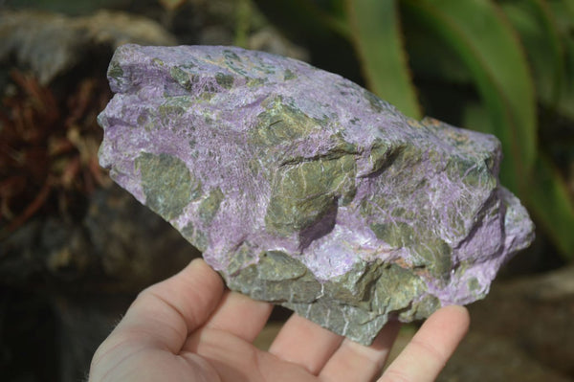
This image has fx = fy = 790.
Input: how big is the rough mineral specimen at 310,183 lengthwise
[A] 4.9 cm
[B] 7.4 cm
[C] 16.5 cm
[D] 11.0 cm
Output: [C] 16.5 cm
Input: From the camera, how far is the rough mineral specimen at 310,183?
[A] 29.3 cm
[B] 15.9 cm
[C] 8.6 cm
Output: [A] 29.3 cm
